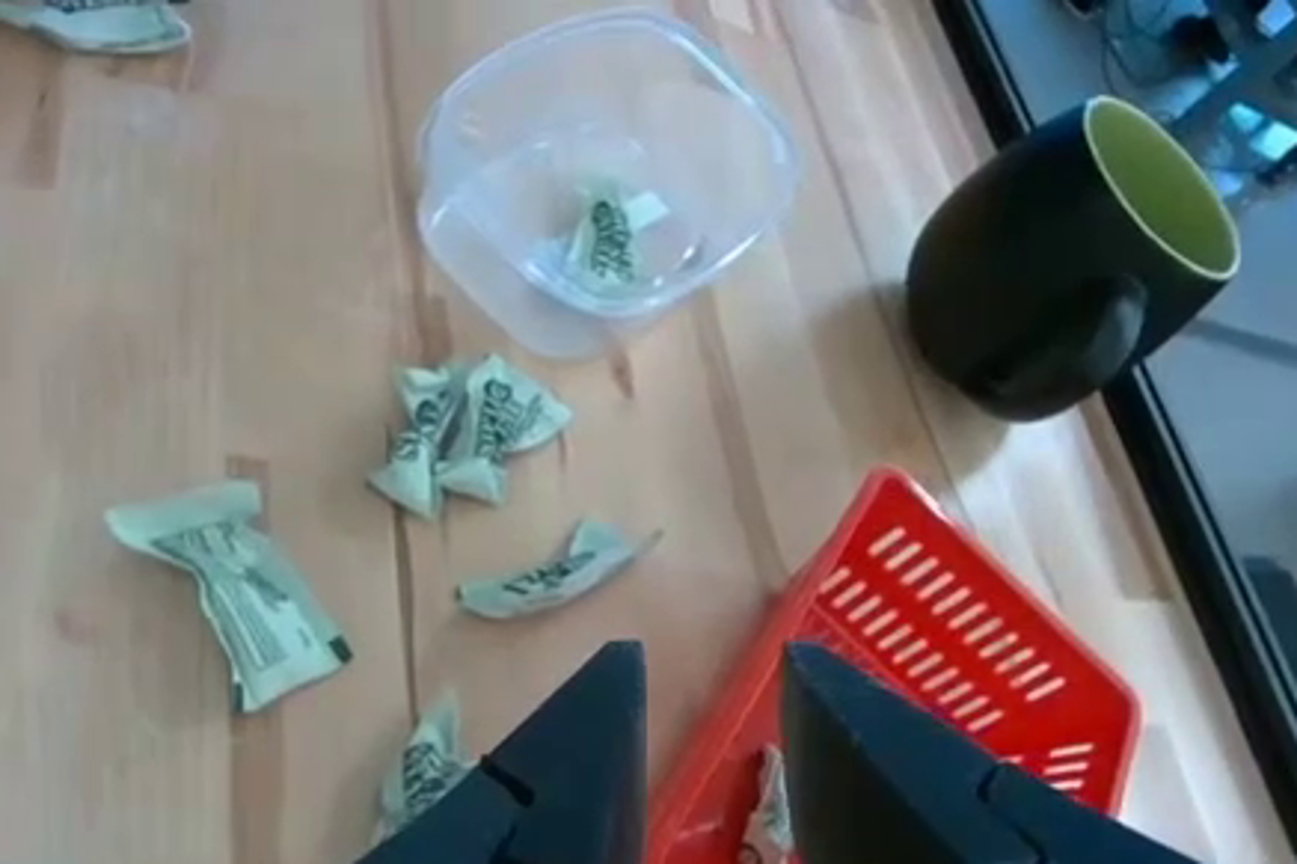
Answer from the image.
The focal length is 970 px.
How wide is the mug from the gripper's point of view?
It's about 5.1 in across.

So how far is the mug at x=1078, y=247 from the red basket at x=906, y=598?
Around 5.8 in, point to point.

